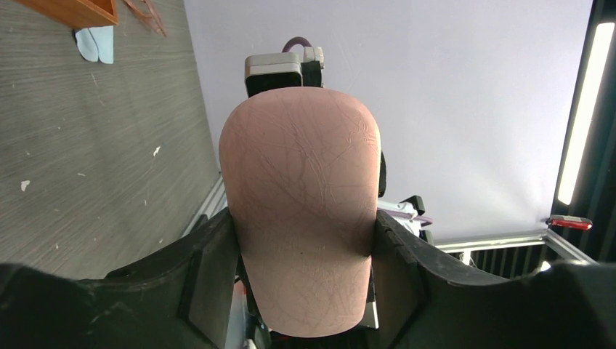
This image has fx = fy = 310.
- Which is the more faraway one, the case at column 301, row 218 or the spot at pixel column 159, row 65? Format: JSON
- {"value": "spot at pixel column 159, row 65"}
- Checking: how far is the light blue cloth at column 96, row 43 from my camera right now in inches? Format: JSON
- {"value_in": 14.0}
- How much is the distance from the case at column 301, row 218 to the light blue cloth at column 96, row 43 in inches? Format: JSON
- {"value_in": 14.8}
- Between the spot at pixel column 567, row 60 and the spot at pixel column 232, row 203, which is nearer the lens? Format: JSON
- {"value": "spot at pixel column 232, row 203"}
- Does the spot at pixel column 417, row 113 appear deeper in the image than the spot at pixel column 324, row 99? Format: JSON
- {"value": true}
- Based on this photo, what's the distance between the spot at pixel column 232, row 203 and the spot at pixel column 214, row 177 in inches? Format: JSON
- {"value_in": 26.3}
- I want to know how far the spot at pixel column 567, row 60 is from the spot at pixel column 159, row 65. Use inches. Format: JSON
- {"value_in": 36.2}
- In this picture, how far from the camera is the spot at pixel column 216, row 59 in inches? Format: JSON
- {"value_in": 28.2}
